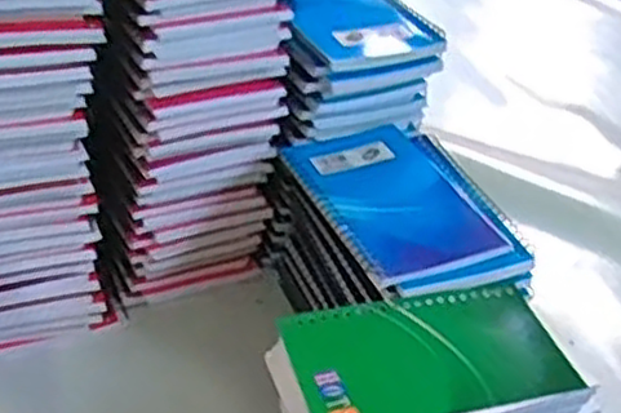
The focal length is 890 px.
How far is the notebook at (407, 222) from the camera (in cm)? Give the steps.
Endpoints: (281, 153), (532, 267)
Real size ≈ 15.8 cm
Apparent size = √((532 - 281)² + (267 - 153)²) = 276 px
Distance from the camera = focal length × real size / apparent size = 890 × 15.8 / 276 = 50.9 cm
